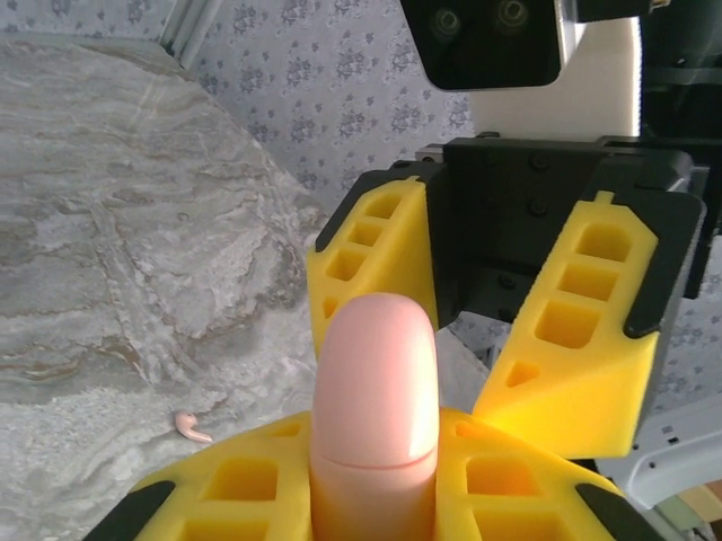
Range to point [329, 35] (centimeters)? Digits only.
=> 65
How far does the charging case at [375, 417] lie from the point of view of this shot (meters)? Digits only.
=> 0.06
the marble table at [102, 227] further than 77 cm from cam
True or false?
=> false
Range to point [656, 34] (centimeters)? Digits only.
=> 16
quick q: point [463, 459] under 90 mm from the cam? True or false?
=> true
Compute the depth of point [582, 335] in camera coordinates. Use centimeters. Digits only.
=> 9
